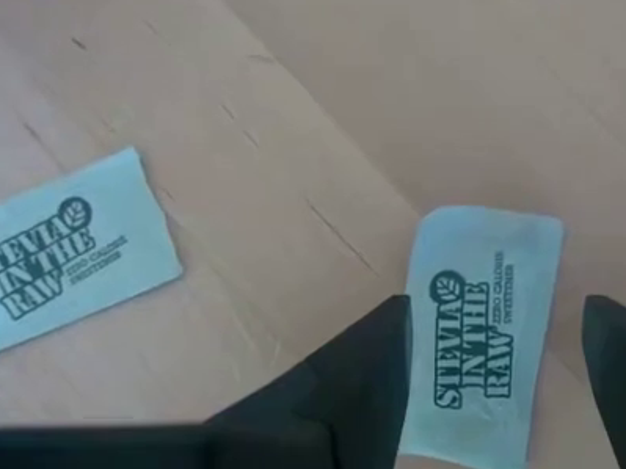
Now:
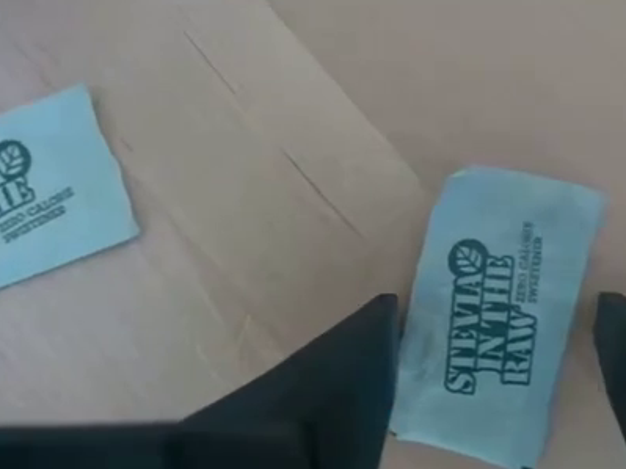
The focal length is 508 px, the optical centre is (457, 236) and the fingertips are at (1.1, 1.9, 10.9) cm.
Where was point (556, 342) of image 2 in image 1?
[531, 358]
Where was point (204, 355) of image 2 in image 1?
[240, 376]
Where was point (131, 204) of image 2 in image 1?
[175, 248]
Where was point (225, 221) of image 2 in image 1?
[253, 261]
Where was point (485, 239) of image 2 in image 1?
[462, 269]
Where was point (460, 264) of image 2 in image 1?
[440, 293]
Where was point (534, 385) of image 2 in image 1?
[515, 397]
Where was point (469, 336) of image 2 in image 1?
[453, 356]
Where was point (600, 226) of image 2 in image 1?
[562, 254]
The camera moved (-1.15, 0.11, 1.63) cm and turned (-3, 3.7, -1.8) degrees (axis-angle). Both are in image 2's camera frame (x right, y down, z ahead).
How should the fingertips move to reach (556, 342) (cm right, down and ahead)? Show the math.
Same point in image 1: (531, 358)
Lens distortion: small
Corrected for the turn = (531, 358) rotated by (3, -3.7, 1.8) degrees = (494, 331)
Parallax in x = 494 - 556 = -62 px
Pixels from centre = 494 - 457 = 37 px
Depth = (focal length * move right - pixels from centre * move ahead) / parallax = (508 * (-1.15) - 37 * 1.63) / (-62) = (-584.2 - 60.31) / (-62) = -644.51 / (-62) = 10.4 cm
Right of the camera = (x - centre x) * depth / focal length = (556 - 457) * 10.4 / 508 = 2.0 cm
Down from the camera = (y - centre y) * depth / focal length = (342 - 236) * 10.4 / 508 = 2.2 cm
Offset = (right, down, depth) - fingertips = (2.0, 2.2, 10.4) - (1.1, 1.9, 10.9) = (0.9, 0.3, -0.5) cm
Between the fingers? yes
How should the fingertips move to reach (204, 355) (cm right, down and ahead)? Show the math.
Same point in image 1: (240, 376)
Lens distortion: small
Corrected for the turn = (240, 376) rotated by (3, -3.7, 1.8) degrees = (199, 344)
Parallax in y = 344 - 355 = -11 px
Pixels from centre = 344 - 236 = 108 px
Depth = (focal length * move down - pixels from centre * move ahead) / parallax = (508 * 0.11 - 108 * 1.63) / (-11) = (55.88 - 176.04) / (-11) = -120.16 / (-11) = 10.9 cm
Right of the camera = (x - centre x) * depth / focal length = (204 - 457) * 10.9 / 508 = -5.4 cm
Down from the camera = (y - centre y) * depth / focal length = (355 - 236) * 10.9 / 508 = 2.6 cm
Offset = (right, down, depth) - fingertips = (-5.4, 2.6, 10.9) - (1.1, 1.9, 10.9) = (-6.5, 0.7, 0.0) cm
Between the fingers? no
